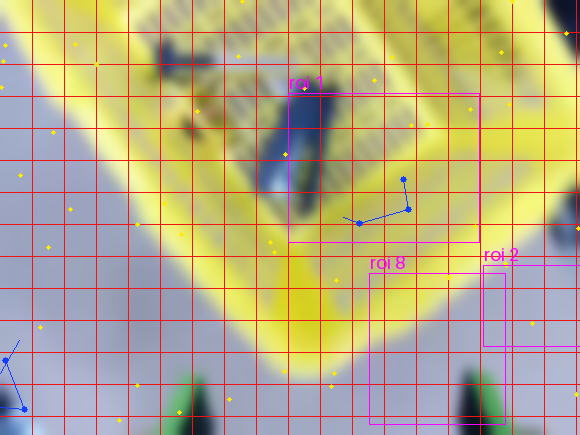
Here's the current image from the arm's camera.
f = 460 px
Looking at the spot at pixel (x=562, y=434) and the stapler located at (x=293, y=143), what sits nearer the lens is the stapler located at (x=293, y=143).
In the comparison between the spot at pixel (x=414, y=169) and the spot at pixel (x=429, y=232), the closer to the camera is the spot at pixel (x=429, y=232).
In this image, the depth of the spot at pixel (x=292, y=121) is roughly 38.7 cm.
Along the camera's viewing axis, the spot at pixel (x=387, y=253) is 30.8 cm out.
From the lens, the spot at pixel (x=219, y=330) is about 44.2 cm away.
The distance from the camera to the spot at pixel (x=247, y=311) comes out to 24.4 cm.
